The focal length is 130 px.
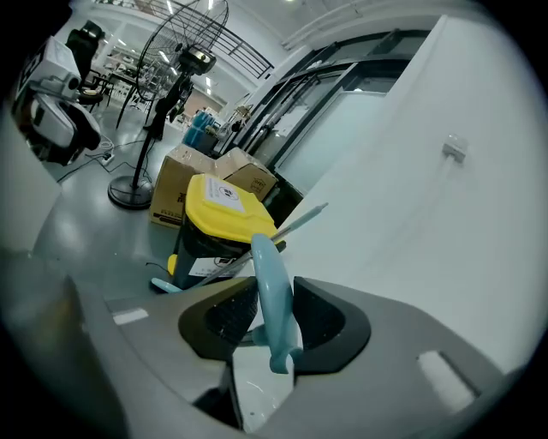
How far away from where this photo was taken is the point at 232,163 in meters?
0.870

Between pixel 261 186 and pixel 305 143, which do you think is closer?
pixel 261 186

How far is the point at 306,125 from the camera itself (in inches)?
46.78

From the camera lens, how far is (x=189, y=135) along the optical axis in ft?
8.278

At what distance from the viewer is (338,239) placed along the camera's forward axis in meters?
0.401

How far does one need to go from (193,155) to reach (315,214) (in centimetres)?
96.1

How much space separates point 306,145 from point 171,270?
56.86 inches

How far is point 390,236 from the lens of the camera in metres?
0.294

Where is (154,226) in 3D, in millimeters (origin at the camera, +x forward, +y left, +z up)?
(695, 820, -77)

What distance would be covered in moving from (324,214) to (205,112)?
3.679m

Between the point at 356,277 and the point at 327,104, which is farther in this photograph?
the point at 327,104

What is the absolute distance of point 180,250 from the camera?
43.5cm

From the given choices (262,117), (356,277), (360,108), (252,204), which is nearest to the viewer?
(356,277)

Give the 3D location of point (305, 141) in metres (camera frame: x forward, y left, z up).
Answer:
(1.202, -0.317, 0.765)

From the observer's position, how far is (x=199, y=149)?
8.472 ft

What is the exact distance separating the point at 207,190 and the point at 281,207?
3.416 feet

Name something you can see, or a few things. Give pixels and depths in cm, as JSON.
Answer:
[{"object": "teal grip", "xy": [267, 282], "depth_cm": 10.4}]

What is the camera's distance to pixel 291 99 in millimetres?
1581
